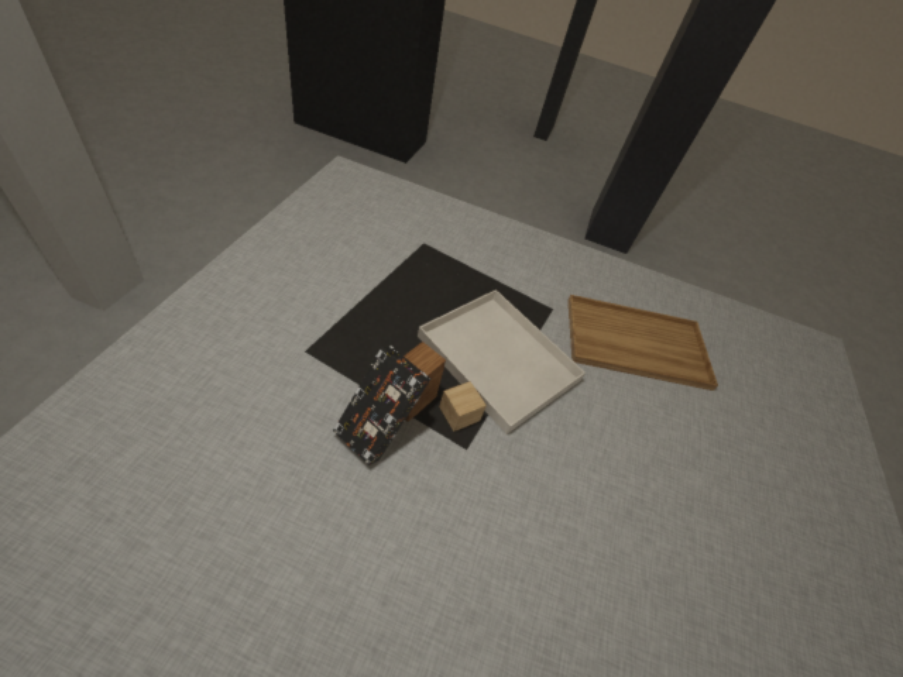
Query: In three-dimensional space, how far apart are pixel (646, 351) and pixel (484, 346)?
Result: approximately 31.3 cm
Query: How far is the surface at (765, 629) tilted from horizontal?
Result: approximately 0°
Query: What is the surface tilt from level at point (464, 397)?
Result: approximately 0°
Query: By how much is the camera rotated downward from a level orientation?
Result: approximately 49°
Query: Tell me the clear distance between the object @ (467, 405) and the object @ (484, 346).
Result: approximately 1.1 cm
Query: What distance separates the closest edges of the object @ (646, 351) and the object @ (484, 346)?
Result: approximately 2.1 cm
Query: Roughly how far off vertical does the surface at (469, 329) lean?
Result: approximately 90°
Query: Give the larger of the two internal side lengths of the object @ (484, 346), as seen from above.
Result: approximately 22.0 cm
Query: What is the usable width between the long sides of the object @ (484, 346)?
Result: approximately 17.5 cm
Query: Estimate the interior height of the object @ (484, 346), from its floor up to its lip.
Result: approximately 2.2 cm
